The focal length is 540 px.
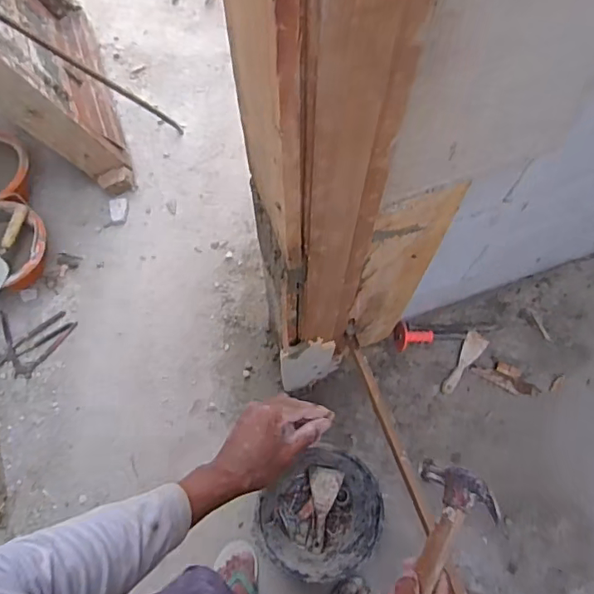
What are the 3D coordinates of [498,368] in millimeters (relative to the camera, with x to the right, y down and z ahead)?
(569, 203, 1525)

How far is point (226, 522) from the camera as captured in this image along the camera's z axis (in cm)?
133.7

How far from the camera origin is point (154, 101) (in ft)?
5.945

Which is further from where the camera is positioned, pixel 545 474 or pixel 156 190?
pixel 156 190

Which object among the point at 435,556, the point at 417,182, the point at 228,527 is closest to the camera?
the point at 435,556

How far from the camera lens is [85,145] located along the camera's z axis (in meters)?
1.669

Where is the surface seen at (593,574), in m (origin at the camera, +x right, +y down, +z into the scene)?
(0.739, 0.692, 1.344)

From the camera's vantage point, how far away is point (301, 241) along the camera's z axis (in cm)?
68.1

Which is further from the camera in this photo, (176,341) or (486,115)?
(176,341)

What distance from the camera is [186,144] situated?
175.1 centimetres

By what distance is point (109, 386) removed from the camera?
1.490 meters

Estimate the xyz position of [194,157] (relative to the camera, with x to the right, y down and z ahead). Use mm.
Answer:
(-330, -450, 1736)

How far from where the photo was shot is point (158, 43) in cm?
192.4

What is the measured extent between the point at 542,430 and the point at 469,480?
38.23 inches

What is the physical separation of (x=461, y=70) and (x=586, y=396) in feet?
4.111

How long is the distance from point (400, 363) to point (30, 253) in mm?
1064

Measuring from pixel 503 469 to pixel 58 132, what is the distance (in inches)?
64.12

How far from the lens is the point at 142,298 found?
1.569 m

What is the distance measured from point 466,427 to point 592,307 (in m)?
0.539

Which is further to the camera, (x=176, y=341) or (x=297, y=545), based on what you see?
(x=176, y=341)

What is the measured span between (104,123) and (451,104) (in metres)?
1.443

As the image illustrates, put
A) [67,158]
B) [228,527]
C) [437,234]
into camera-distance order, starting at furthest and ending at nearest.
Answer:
[67,158], [228,527], [437,234]

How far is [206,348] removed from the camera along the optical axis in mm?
1525
